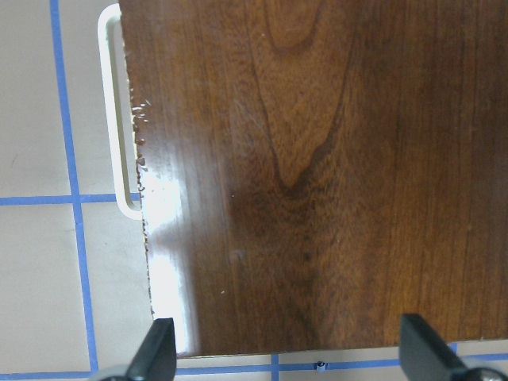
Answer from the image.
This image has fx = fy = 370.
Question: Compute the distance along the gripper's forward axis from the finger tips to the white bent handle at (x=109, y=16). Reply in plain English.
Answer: Along where the gripper points, the separation between its tips and the white bent handle at (x=109, y=16) is 0.138 m.

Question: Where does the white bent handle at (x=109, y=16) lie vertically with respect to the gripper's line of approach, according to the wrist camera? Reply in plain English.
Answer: The vertical component of the white bent handle at (x=109, y=16)'s offset from the gripper axis, in the wrist image, is 0.176 m up.

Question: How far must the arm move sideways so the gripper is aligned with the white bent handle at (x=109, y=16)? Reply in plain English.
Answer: The lateral move that lines the hand up with the white bent handle at (x=109, y=16) is 0.124 m to the left.

